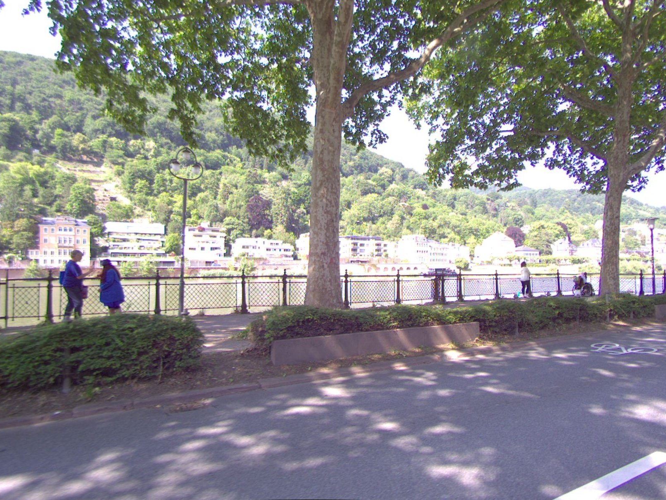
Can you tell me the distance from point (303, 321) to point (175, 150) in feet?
16.1

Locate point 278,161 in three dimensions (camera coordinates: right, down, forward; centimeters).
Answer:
(-229, -350, 1695)

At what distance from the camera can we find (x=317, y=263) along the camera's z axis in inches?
351

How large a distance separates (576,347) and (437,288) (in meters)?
8.58

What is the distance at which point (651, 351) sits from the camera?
7396 mm

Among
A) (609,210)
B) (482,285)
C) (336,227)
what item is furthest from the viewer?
(482,285)

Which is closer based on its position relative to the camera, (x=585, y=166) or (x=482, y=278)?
(x=482, y=278)

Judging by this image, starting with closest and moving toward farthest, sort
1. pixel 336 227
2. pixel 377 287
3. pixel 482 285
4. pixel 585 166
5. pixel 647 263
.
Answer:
1. pixel 336 227
2. pixel 377 287
3. pixel 482 285
4. pixel 647 263
5. pixel 585 166

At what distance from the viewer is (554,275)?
22.0 metres

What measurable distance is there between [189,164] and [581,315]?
10326 millimetres

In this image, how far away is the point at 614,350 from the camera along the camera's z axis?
7.47 m

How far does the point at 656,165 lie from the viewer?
2702cm

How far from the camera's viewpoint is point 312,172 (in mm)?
9215

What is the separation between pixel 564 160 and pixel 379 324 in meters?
21.9

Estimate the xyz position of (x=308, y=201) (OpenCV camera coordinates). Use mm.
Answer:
(-553, -1053, 9172)

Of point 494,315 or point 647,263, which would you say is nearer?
point 494,315

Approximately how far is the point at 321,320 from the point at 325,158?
4075 millimetres

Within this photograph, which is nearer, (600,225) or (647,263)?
(600,225)

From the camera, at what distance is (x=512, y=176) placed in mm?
23896

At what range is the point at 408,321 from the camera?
7.58 meters

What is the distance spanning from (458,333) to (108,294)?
8142mm

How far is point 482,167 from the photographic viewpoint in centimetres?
2264

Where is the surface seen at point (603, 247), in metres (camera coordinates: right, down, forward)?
(9.92, -0.08, 15.54)
